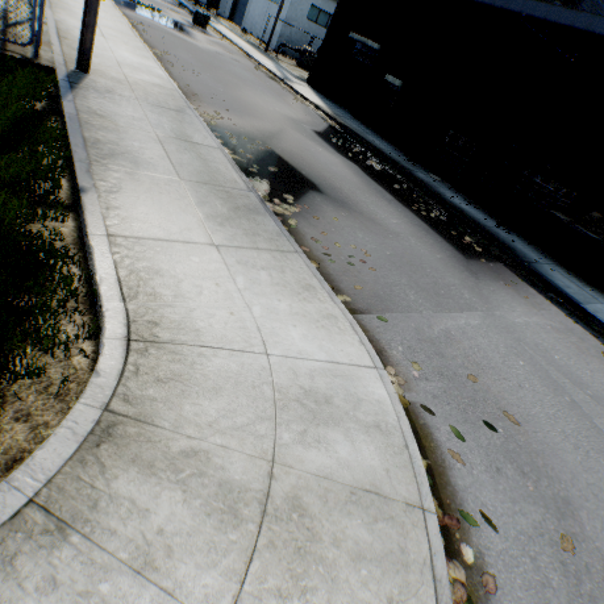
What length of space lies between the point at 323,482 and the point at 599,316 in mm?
9595

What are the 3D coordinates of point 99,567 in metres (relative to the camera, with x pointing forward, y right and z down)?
(2.45, -1.12, 1.45)

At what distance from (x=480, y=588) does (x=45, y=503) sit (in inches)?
129

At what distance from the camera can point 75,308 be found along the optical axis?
3.88 metres

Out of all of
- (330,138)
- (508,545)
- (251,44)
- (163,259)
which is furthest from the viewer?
(251,44)

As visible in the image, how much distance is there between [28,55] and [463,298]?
1014 centimetres

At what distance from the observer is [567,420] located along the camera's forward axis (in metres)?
6.11

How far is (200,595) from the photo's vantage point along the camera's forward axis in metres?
2.55

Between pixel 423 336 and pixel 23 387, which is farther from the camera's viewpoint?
pixel 423 336

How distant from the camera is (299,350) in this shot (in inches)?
180

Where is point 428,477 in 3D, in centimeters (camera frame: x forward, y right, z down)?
(421, 122, 167)

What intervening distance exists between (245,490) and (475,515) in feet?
7.65

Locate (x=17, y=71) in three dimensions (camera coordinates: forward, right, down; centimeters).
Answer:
(750, -527, -428)

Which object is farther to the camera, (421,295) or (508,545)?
(421,295)

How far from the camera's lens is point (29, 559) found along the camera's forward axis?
7.71ft

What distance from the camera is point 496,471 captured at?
4.68 m

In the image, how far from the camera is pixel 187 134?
27.8ft

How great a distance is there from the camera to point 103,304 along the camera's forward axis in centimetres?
394

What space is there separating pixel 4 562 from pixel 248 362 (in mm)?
2232

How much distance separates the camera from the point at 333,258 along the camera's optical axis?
282 inches

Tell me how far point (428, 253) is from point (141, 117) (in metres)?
6.67

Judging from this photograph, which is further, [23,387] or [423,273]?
[423,273]

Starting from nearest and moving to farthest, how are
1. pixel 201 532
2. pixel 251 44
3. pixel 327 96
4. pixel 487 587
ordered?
pixel 201 532
pixel 487 587
pixel 327 96
pixel 251 44
